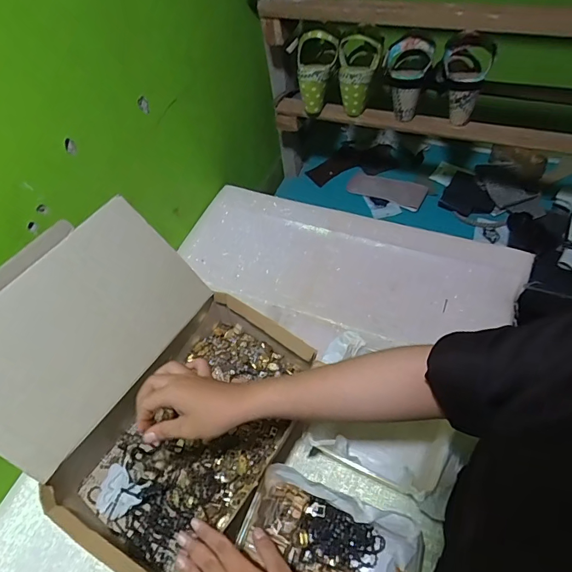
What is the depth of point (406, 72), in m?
0.735
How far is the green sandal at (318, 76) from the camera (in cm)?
81.6
